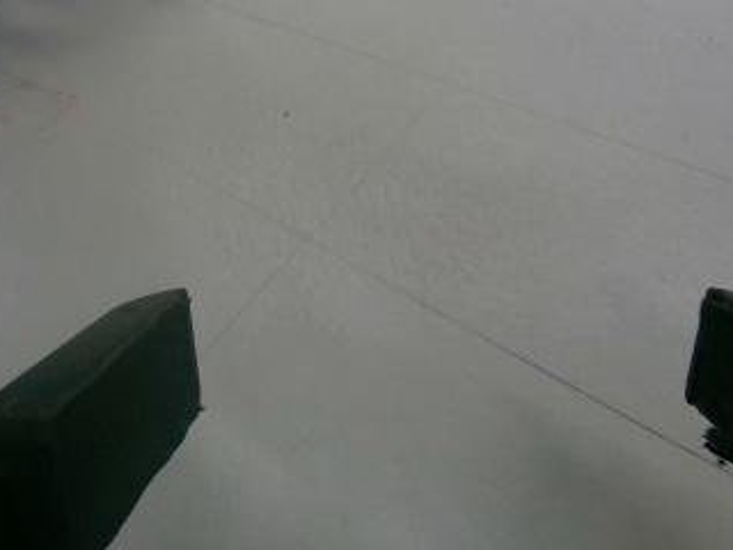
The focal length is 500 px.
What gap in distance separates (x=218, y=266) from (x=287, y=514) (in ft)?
0.284

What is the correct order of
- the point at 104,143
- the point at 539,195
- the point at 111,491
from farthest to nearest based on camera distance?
the point at 104,143, the point at 539,195, the point at 111,491

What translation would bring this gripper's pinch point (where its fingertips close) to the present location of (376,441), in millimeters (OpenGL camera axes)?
(-12, -40, -29)

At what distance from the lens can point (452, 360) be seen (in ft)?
0.487

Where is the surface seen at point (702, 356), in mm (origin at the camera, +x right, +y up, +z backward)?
(61, -15, -86)

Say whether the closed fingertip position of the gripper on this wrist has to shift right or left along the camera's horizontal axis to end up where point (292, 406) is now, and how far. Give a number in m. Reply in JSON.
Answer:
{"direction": "left", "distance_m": 0.037}

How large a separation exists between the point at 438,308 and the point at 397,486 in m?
0.054

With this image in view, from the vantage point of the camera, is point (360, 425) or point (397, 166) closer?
point (360, 425)

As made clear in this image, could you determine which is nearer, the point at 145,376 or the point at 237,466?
the point at 145,376

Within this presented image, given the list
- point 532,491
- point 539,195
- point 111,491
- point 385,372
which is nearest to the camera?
point 111,491

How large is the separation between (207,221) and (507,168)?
114 mm

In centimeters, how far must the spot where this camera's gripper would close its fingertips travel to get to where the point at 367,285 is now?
5.7

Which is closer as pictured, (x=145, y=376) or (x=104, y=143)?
(x=145, y=376)

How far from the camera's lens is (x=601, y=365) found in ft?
0.458

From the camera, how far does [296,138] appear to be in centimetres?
20.6

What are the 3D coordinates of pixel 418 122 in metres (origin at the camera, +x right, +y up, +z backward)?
(0.021, 0.062, -0.201)

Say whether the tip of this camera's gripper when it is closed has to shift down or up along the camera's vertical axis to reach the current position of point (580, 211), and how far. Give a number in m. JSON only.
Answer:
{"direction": "up", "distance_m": 0.028}

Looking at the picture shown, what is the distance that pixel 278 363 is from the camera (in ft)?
0.516

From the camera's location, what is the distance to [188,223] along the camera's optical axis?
0.632 ft

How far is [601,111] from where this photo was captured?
7.41 inches

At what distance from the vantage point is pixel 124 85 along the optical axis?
24.3 centimetres

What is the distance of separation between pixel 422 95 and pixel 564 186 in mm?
73

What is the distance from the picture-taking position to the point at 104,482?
6.4 centimetres

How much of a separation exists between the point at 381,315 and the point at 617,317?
0.072m

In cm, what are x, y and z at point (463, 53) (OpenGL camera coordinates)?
(4.3, 9.8, -21.7)

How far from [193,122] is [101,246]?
0.220 ft

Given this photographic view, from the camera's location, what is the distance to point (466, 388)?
14.4cm
